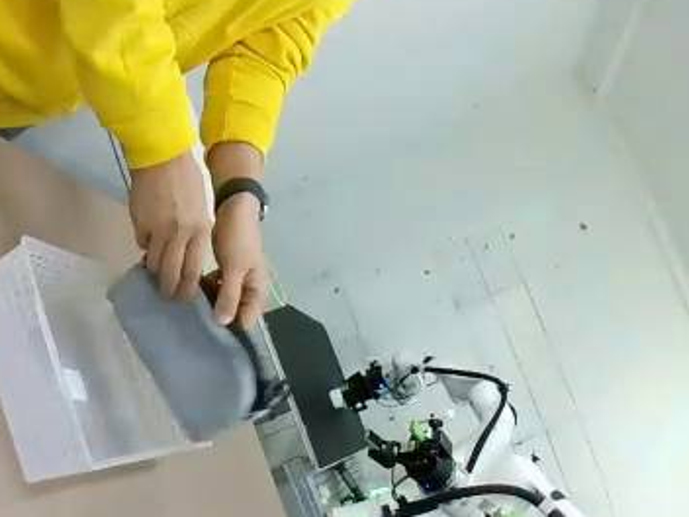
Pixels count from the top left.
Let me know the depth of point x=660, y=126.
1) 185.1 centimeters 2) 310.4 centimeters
2) 310.4 centimeters
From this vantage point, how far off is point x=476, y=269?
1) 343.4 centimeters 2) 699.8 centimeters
1) 343.4 centimeters
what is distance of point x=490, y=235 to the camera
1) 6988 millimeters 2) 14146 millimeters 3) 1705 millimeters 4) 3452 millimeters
4) 3452 millimeters
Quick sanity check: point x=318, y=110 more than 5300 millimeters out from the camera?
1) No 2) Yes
1) No
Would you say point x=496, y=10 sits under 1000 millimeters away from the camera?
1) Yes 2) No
2) No
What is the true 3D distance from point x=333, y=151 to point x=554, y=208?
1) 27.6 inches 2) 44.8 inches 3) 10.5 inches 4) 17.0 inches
2) 44.8 inches
